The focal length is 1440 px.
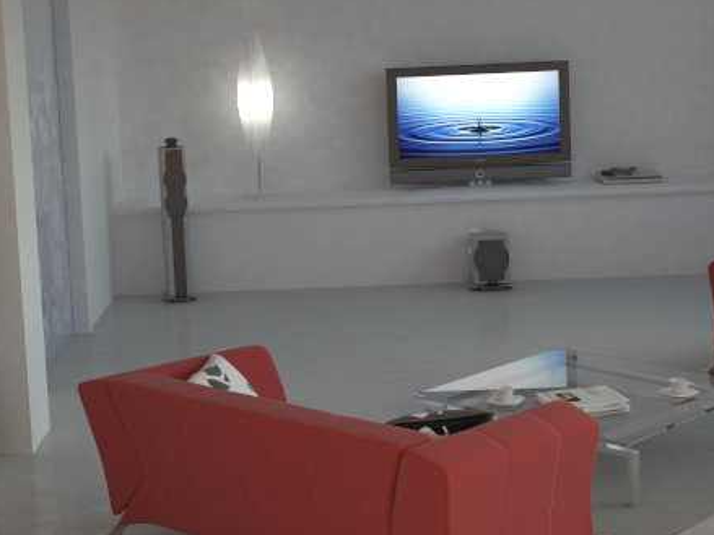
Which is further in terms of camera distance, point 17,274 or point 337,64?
point 337,64

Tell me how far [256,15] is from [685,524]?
616 cm

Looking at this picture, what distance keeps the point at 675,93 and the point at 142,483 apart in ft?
21.9

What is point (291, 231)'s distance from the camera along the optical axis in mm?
10595

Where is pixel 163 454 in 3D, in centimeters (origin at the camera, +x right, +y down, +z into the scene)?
(-72, 70, 542)

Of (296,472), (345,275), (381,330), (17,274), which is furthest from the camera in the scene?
(345,275)

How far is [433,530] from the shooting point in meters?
4.62

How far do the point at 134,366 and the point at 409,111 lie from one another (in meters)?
3.28

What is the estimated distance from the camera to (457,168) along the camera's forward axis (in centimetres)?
1089

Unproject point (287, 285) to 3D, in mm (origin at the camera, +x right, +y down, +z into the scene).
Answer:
(-519, 129, 10675)

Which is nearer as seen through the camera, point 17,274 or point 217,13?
point 17,274

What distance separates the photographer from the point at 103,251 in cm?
1019

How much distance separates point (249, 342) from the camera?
9.11 metres

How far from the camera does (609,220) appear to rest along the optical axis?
10588 mm

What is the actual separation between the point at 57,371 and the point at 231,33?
3.46 metres

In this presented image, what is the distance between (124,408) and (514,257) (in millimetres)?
5573

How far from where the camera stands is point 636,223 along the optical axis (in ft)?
34.8

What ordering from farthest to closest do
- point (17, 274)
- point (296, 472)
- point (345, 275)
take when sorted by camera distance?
point (345, 275)
point (17, 274)
point (296, 472)

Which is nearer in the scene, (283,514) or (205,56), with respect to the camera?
(283,514)

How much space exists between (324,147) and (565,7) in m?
2.11

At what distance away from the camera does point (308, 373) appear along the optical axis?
833 cm

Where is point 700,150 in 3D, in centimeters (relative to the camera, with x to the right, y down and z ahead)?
(260, -90, 1109)

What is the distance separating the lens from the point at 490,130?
10820 mm
